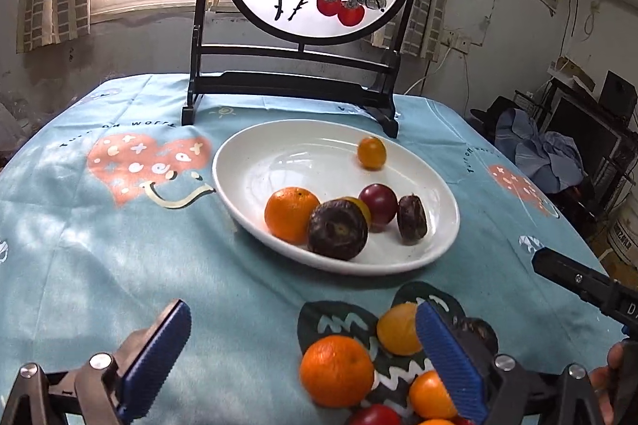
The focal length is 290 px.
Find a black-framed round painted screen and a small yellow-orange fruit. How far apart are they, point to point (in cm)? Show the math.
Black-framed round painted screen: pixel (297, 85), depth ~ 46.8 cm
Small yellow-orange fruit: pixel (372, 152), depth ~ 34.6 cm
Gap across the image ~ 17.7 cm
Depth gap = 46.8 - 34.6 = 12.2 cm
Total distance = sqrt(gap across the image**2 + depth gap**2) = sqrt(17.7**2 + 12.2**2) = 21.5 cm
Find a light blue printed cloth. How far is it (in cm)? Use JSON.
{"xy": [64, 251], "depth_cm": 18.6}
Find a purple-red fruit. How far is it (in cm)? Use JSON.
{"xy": [378, 203], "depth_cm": 25.4}
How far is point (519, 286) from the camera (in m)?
0.251
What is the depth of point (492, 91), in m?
1.163
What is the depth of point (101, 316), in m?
0.160
